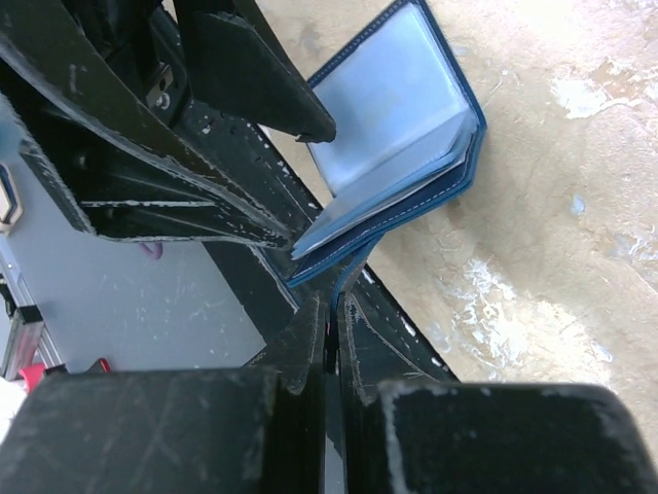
- At what distance from the camera does point [335, 422] appear? Round it.
- 28 cm
- the camera and point [125, 260] less than 22 cm apart?
- no
- What is the depth separation between point [198, 160] and point [316, 37], the farther of the two? Round it.
- 11 cm
- Which has the larger depth value, point [435, 146] or point [364, 119]?
- point [364, 119]
- Find the distance between point [364, 119] and point [435, 146]. Round it.
- 7 cm
- Length of the straight line joining point [76, 252] and point [335, 422]? Round it.
- 40 cm
